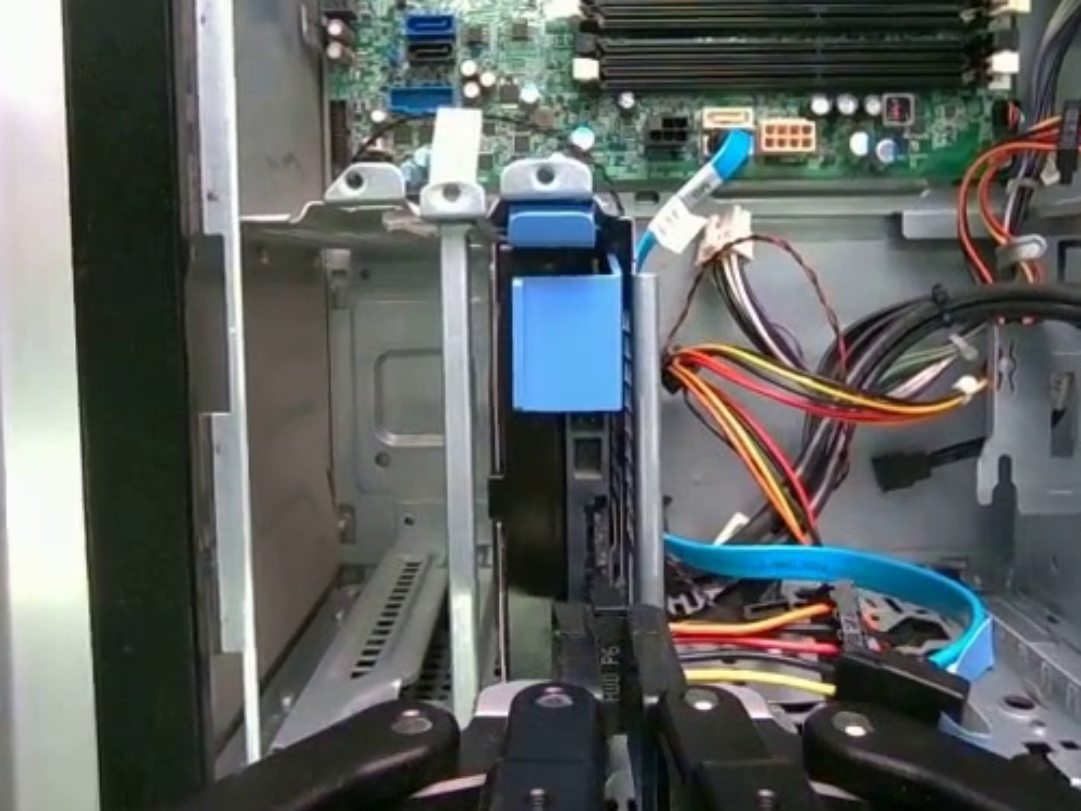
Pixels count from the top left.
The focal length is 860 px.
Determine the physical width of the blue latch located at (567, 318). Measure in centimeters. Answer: I'd say 2.1 cm.
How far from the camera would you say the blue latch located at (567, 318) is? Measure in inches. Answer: Close to 6.5 in.
